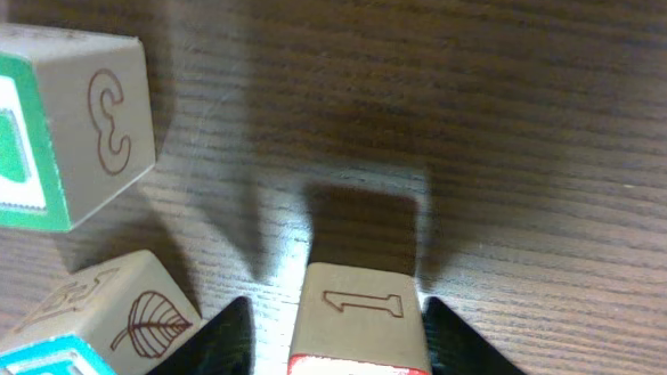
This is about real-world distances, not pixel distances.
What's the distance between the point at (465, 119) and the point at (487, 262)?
3.9 cm
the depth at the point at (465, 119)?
8.0 cm
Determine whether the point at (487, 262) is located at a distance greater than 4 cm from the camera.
yes
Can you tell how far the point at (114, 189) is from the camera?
7.4 cm
